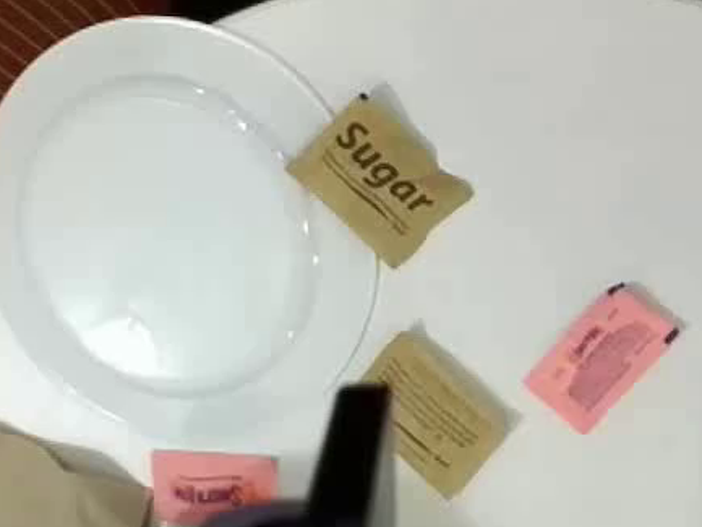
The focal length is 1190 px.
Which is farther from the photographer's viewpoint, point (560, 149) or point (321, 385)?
point (321, 385)

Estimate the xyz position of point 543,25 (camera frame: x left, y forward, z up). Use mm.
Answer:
(-73, 447, 90)

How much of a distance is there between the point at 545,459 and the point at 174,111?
0.211 meters

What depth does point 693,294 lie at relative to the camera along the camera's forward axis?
0.455 metres

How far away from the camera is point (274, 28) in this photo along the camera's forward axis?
1.581 ft

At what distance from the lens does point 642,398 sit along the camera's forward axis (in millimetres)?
472

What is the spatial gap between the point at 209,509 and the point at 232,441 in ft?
0.117

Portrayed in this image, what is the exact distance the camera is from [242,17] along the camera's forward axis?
0.487 metres

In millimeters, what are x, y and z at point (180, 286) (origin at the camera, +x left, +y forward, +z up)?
(72, 521, -10)

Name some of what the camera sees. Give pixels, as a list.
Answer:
- clear plate [172,229]

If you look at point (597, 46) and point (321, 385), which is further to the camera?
point (321, 385)

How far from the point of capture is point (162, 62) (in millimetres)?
499

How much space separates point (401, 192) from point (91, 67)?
14.1cm

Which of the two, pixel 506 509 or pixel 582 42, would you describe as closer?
pixel 582 42

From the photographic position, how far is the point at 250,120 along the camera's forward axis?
1.617 feet

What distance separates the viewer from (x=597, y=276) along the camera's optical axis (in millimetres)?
465

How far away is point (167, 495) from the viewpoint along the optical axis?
549 millimetres

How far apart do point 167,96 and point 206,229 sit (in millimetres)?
57
